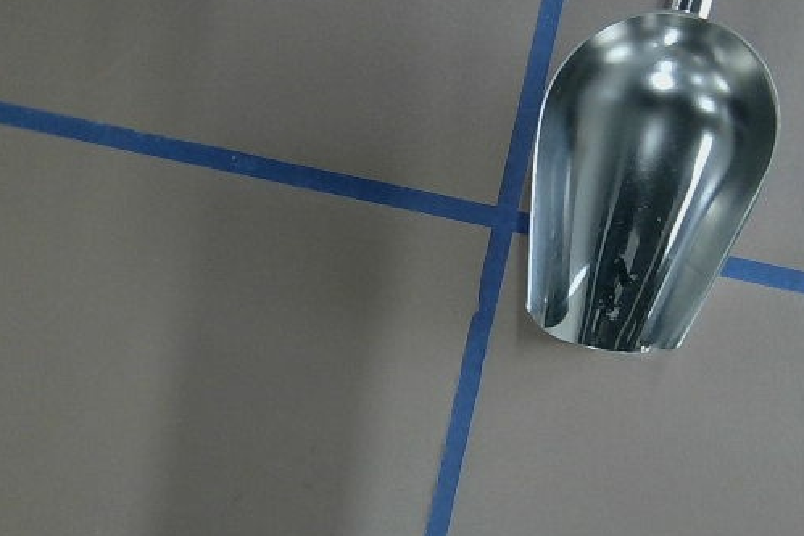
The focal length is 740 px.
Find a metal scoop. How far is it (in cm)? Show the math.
Position in the image: (658, 124)
Endpoints: (557, 76), (776, 130)
Size in pixels = √((776 − 557)² + (130 − 76)²) = 226 px
True size ≈ 9.0 cm
Depth = focal length × true size ÷ size in pixels = 740 × 9.0 ÷ 226 = 29.5 cm
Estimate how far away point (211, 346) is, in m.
0.335
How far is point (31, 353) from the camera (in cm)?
33.4
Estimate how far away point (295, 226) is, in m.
0.335
